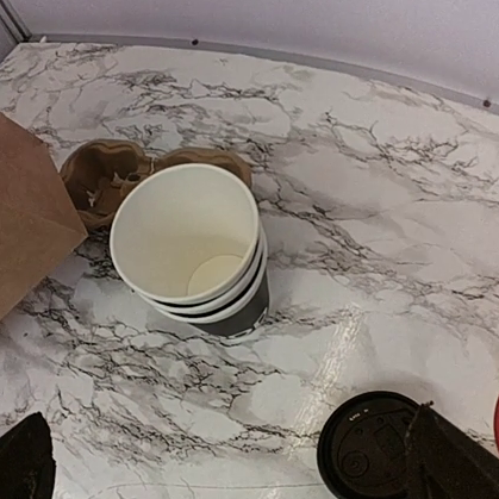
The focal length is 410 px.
1. Which vertical edge of the frame is not the closest one to the black lid, left or right?
Left
2. If someone looked at this image through the back of the sheet, on which side of the cup would they see the black lid, left or right?
Left
